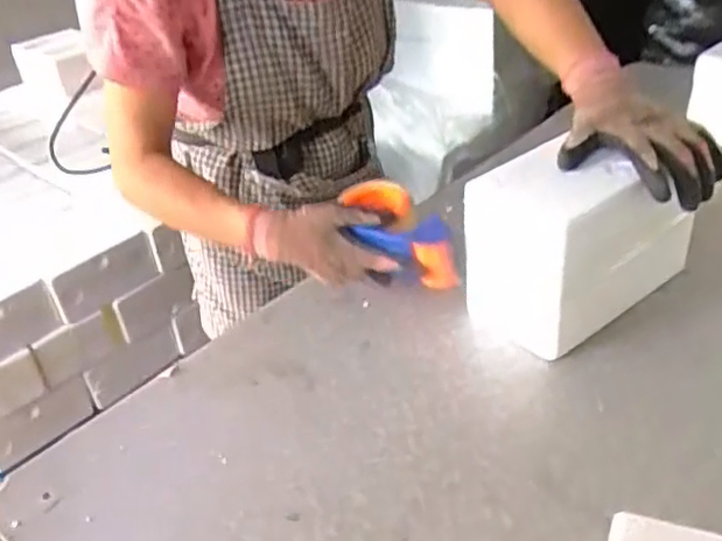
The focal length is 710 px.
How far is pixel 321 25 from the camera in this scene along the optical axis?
83.5cm

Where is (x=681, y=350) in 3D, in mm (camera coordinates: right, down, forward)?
(299, 75, 662)

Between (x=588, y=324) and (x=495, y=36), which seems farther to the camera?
(x=495, y=36)

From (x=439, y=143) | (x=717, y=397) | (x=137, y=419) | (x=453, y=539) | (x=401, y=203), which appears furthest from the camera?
(x=439, y=143)

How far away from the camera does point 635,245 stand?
676 mm

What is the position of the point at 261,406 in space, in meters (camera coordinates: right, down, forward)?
(-0.093, 0.127, 0.665)

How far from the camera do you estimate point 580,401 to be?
633 millimetres

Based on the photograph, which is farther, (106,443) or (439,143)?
(439,143)

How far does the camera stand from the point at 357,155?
3.353ft

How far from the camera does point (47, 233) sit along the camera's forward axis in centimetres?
153.1

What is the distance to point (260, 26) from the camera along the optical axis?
82.1 centimetres

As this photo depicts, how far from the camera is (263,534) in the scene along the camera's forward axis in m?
0.554

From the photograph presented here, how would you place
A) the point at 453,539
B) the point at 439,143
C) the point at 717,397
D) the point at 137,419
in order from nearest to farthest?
the point at 453,539 → the point at 717,397 → the point at 137,419 → the point at 439,143

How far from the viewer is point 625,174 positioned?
2.153ft

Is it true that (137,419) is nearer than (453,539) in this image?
No

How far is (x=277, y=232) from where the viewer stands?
747 millimetres

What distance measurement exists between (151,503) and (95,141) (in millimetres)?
1432

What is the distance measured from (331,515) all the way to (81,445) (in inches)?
10.04

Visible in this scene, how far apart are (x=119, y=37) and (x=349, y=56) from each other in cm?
27.9

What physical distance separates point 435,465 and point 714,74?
2.337ft

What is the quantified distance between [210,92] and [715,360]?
0.593 meters

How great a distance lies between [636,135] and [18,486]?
0.638 metres

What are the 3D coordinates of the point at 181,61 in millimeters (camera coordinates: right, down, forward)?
(-193, -224, 768)
